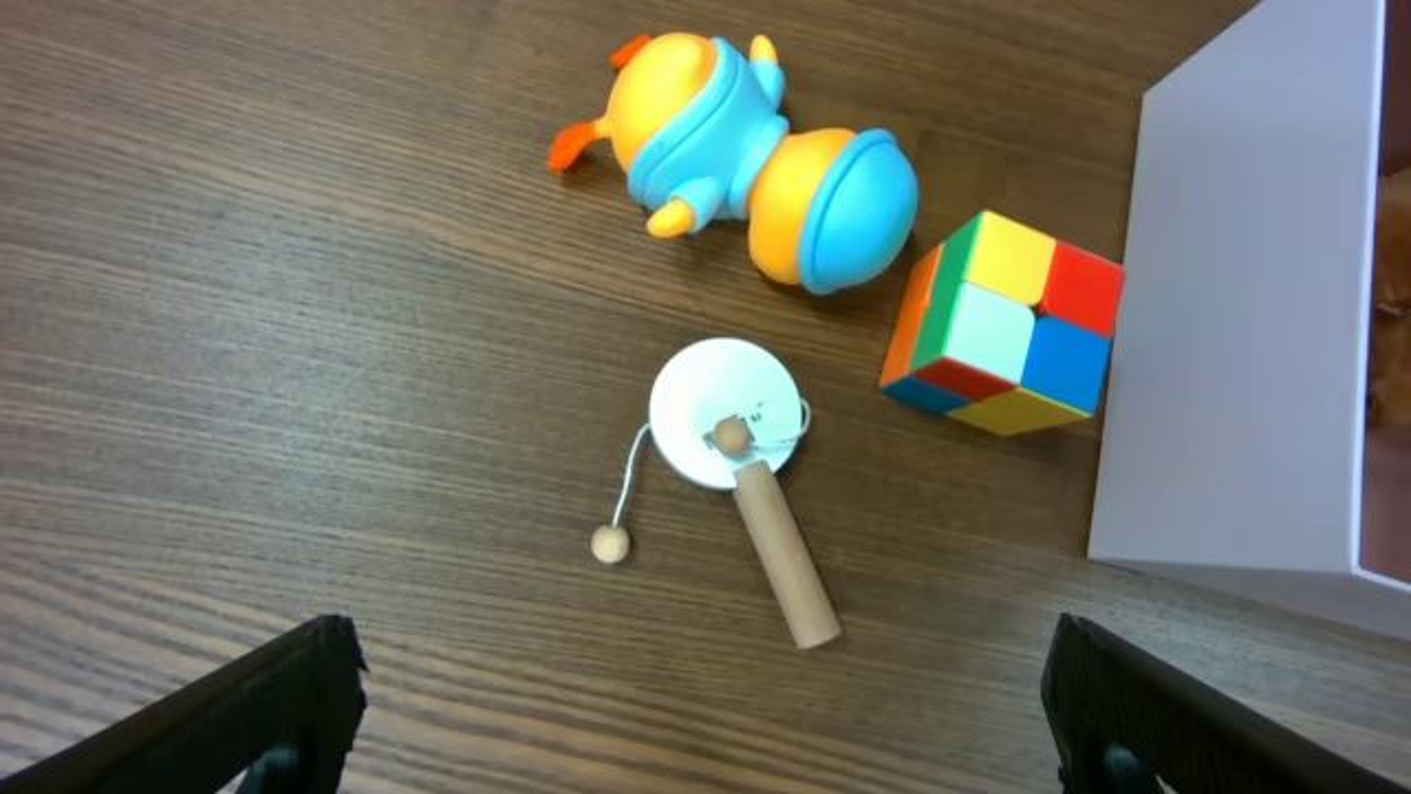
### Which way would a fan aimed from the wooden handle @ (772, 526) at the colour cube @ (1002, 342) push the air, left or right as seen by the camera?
Right

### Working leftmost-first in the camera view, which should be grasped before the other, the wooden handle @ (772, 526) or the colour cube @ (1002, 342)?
The wooden handle

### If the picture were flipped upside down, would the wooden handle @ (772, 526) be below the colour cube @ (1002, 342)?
No

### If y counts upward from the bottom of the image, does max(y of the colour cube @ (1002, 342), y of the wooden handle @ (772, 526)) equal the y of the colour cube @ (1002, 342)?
Yes

